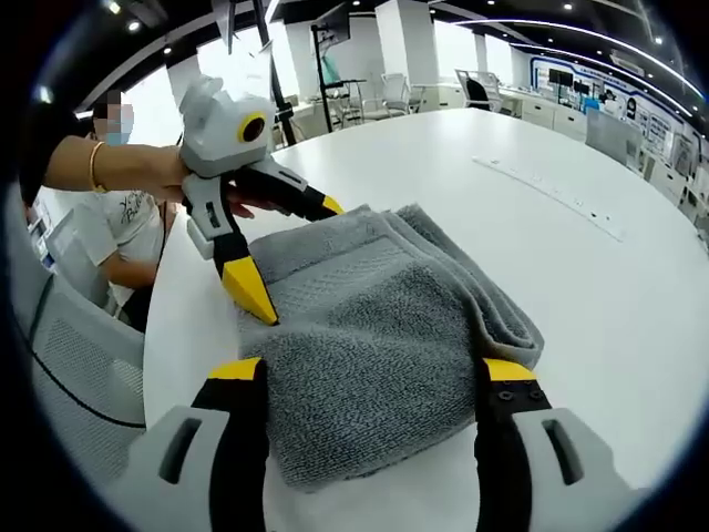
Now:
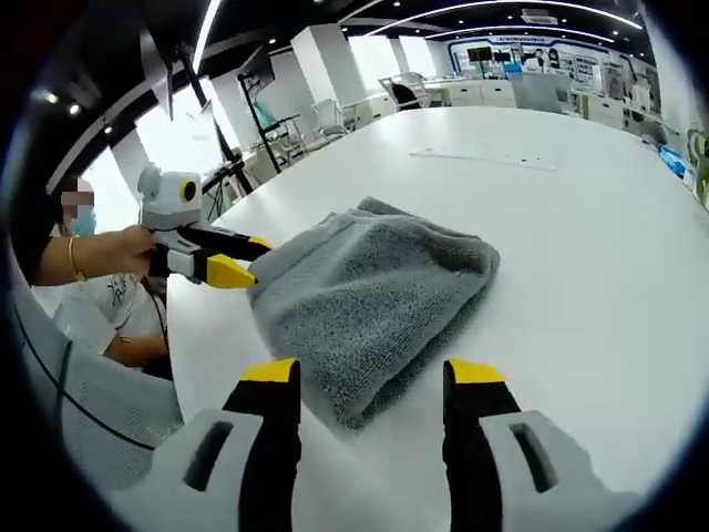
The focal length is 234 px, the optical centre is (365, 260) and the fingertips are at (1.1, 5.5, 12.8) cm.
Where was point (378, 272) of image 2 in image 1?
[398, 331]
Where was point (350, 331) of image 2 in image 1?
[334, 406]
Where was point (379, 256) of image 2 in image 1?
[406, 310]
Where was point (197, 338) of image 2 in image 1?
[179, 306]
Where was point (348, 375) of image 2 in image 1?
[313, 458]
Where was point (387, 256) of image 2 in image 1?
[415, 314]
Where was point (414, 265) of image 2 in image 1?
[446, 343]
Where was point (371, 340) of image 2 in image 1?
[356, 432]
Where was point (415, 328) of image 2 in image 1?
[415, 436]
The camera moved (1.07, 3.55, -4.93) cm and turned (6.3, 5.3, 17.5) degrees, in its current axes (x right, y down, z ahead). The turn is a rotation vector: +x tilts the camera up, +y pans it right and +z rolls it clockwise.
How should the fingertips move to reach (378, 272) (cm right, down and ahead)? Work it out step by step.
In image 1: (398, 331)
Lens distortion: small
With the camera's turn undone = (398, 331) rotated by (-6.3, -5.3, -17.5) degrees = (401, 348)
Parallax in y = 348 - 272 = 76 px
Pixels from centre = 348 - 260 = 88 px
Depth = (focal length * move down - pixels from centre * move ahead) / parallax = (234 * 3.55 - 88 * (-4.93)) / 76 = (830.7 - (-433.84)) / 76 = 1264.54 / 76 = 16.6 cm
Right of the camera = (x - centre x) * depth / focal length = (378 - 365) * 16.6 / 234 = 0.9 cm
Down from the camera = (y - centre y) * depth / focal length = (272 - 260) * 16.6 / 234 = 0.9 cm
From the fingertips = (right, down, depth) - fingertips = (0.9, 0.9, 16.6) - (1.1, 5.5, 12.8) = (-0.2, -4.6, 3.8) cm
Is that point where the fingertips would close? no
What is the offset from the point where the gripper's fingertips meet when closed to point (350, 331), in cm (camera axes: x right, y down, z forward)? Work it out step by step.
In image 1: (334, 406)
Lens distortion: too large to triangulate
Depth by eye ~ 14.1 cm
Right of the camera = (x - centre x) * depth / focal length = (350 - 365) * 14.1 / 234 = -0.9 cm
Down from the camera = (y - centre y) * depth / focal length = (331 - 260) * 14.1 / 234 = 4.3 cm
From the fingertips = (right, down, depth) - fingertips = (-0.9, 4.3, 14.1) - (1.1, 5.5, 12.8) = (-2.0, -1.2, 1.3) cm
Is that point where the fingertips would close? maybe
